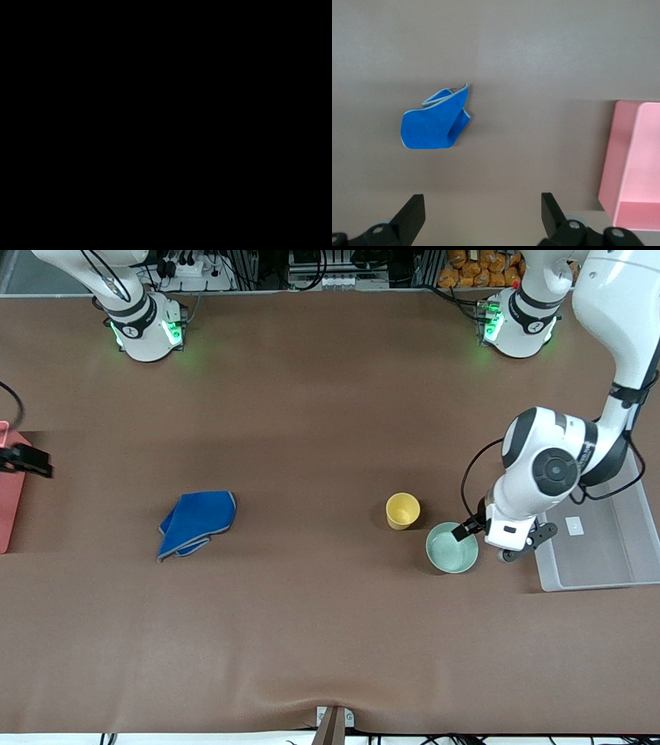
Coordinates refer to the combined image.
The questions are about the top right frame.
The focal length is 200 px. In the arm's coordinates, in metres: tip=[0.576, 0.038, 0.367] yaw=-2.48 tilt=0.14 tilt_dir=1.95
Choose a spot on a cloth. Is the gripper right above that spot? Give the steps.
Cloth: at (434, 123)
Where the gripper would land: (497, 111)
Gap right in the image ≈ -0.155 m
Gap up in the image ≈ -0.021 m
Image right, in the arm's axes = (cos(yaw), sin(yaw)) = (cos(-2.48), sin(-2.48)) = (-0.789, -0.614)
Image up, in the arm's axes = (-sin(yaw), cos(yaw)) = (0.614, -0.789)
Move = gap right × image right + gap up × image up = -0.155 × (-0.789, -0.614) + (-0.021) × (0.614, -0.789) = (0.109, 0.112) m
New position = tip + move = (0.576, 0.038) + (0.109, 0.112) = (0.685, 0.150) m
Distance to move = √(0.109² + 0.112²) = 0.156 m
Lined up (within 0.02 m)? 0.156 ≥ 0.02, so no
